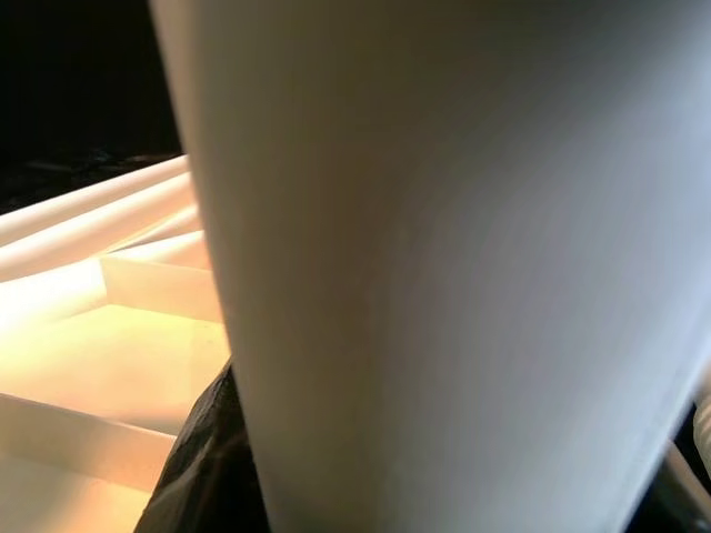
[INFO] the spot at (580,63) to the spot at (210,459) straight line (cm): 6.7
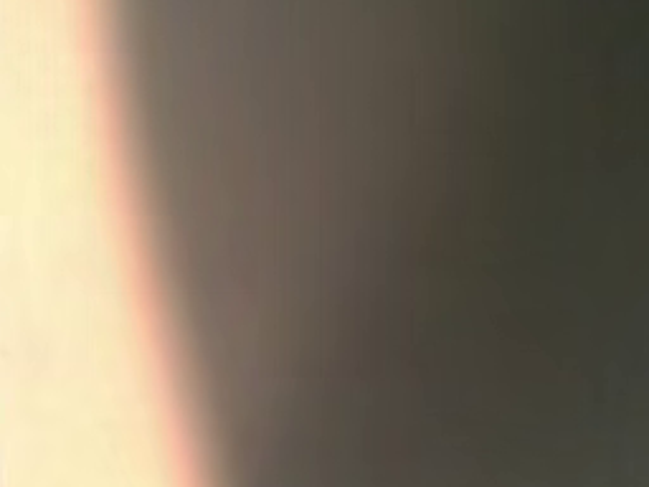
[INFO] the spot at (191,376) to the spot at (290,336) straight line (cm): 0.6
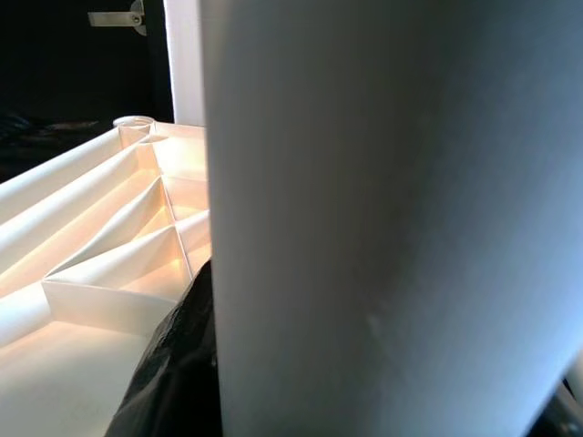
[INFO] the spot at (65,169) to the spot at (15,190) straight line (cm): 5.3
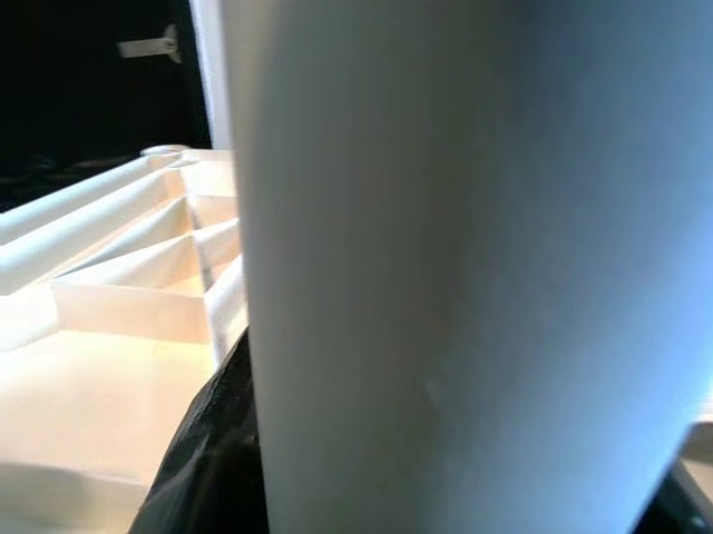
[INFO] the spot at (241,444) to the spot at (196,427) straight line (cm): 0.6
